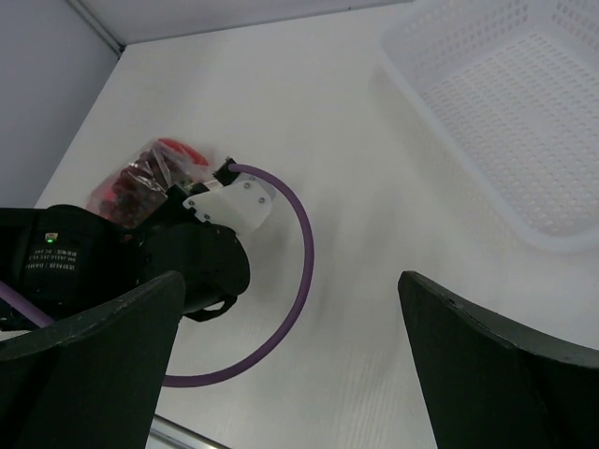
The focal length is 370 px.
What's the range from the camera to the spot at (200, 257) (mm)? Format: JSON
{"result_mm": 252}
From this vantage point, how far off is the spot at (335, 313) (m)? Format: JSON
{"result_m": 0.428}
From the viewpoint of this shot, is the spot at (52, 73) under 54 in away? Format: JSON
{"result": true}
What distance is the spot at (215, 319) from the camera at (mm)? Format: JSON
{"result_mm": 483}
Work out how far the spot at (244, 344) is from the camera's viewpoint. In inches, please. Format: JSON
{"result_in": 17.9}
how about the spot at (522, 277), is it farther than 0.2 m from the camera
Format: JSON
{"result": true}
